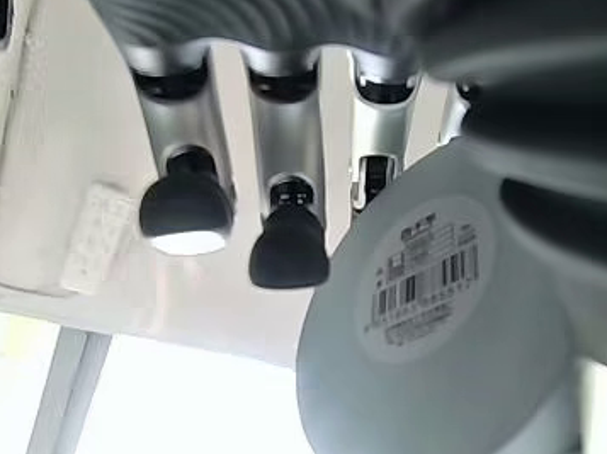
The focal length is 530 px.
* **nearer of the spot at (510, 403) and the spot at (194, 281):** the spot at (510, 403)
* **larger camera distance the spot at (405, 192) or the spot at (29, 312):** the spot at (29, 312)
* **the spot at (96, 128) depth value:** 98.9 cm
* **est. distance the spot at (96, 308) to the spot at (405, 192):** 107.2 cm
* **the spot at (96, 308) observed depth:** 109.0 cm
